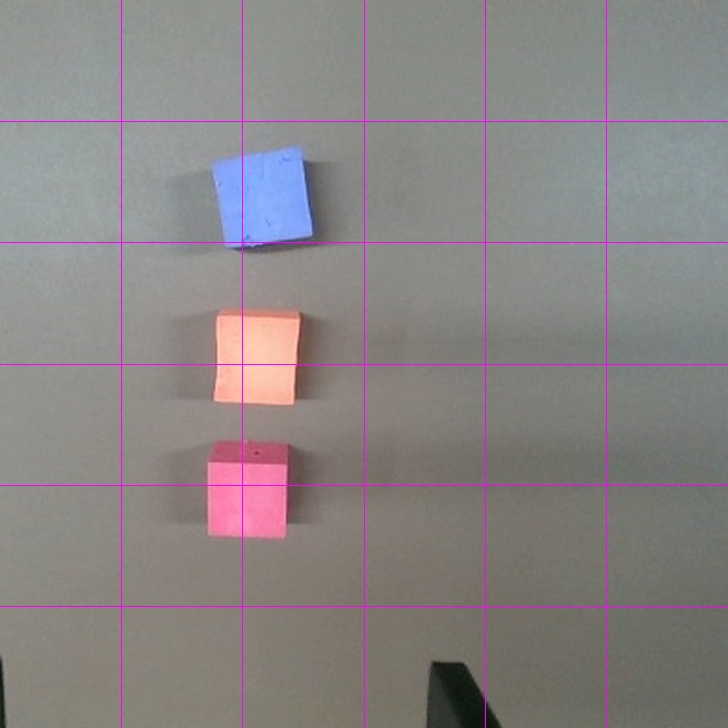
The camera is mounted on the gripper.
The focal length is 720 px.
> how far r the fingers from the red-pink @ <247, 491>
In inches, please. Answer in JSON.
{"estimate_in": 15.0}
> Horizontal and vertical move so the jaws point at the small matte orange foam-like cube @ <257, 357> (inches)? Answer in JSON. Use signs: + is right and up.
{"right_in": 0.2, "up_in": 3.3}
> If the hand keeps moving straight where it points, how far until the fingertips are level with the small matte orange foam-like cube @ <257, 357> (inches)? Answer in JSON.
{"estimate_in": 14.3}
